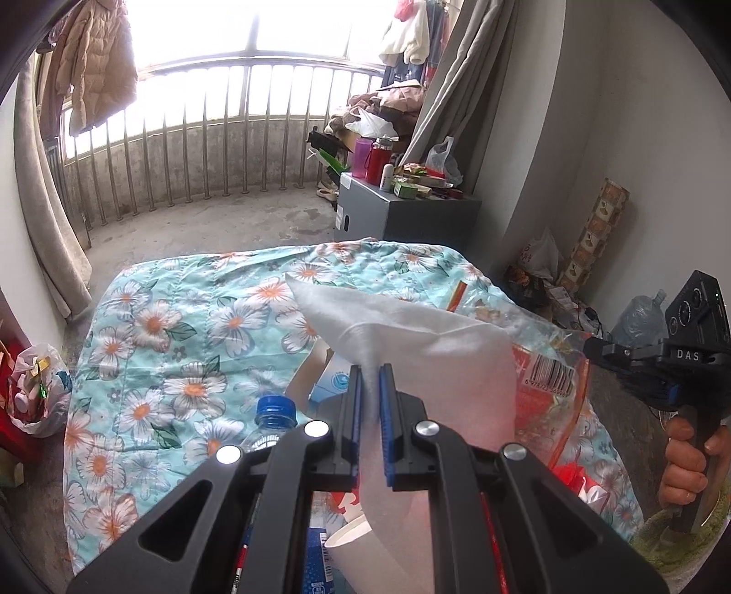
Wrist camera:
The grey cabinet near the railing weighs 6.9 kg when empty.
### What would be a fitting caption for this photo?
A black gripper holds a thin white sheet above a cluttered table with a flowered cover.

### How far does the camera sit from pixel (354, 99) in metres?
1.29

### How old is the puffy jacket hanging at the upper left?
Can't tell from the photo.

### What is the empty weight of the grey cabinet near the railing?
6.9 kg

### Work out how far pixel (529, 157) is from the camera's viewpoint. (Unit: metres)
0.94

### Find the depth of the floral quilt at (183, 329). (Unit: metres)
0.25

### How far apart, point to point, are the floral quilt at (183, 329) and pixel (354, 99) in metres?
1.61

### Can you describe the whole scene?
A black two-jawed gripper reaches over a surface covered in light blue floral fabric, where a bottle, packaging and a thin white sheet are gathered. Behind it is a bright, curved balcony area with metal railings, hanging clothes and a grey cabinet piled with items. At the right, a hand grips a black device marked DAS.

